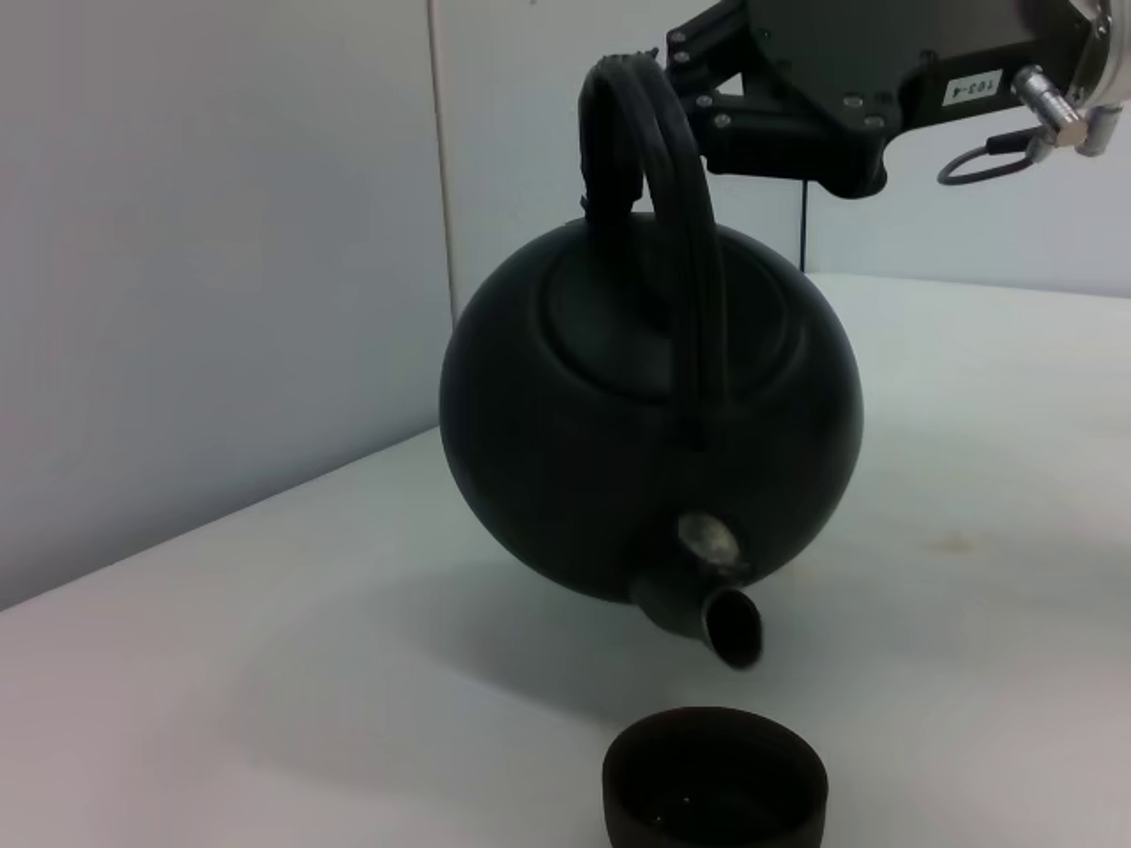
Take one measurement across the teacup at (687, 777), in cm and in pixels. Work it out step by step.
Real size ≈ 5.1 cm
Opposite edges: (603, 777), (826, 777)
Apparent size = 826 - 603 = 223 px
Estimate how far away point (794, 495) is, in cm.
27.8
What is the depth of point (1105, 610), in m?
0.364
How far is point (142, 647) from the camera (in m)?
0.376
